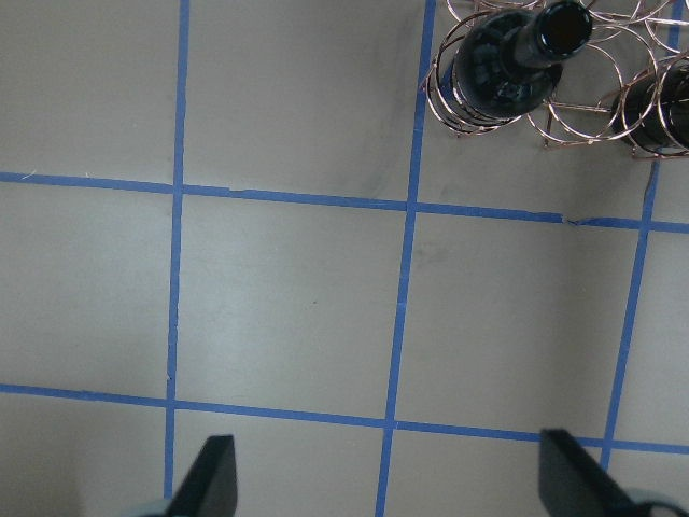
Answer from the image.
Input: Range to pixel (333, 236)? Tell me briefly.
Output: Maybe 20.5 inches.
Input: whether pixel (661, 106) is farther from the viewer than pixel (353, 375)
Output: No.
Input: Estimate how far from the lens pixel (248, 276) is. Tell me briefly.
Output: Approximately 20.9 inches.
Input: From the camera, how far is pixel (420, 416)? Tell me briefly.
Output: 21.4 inches.
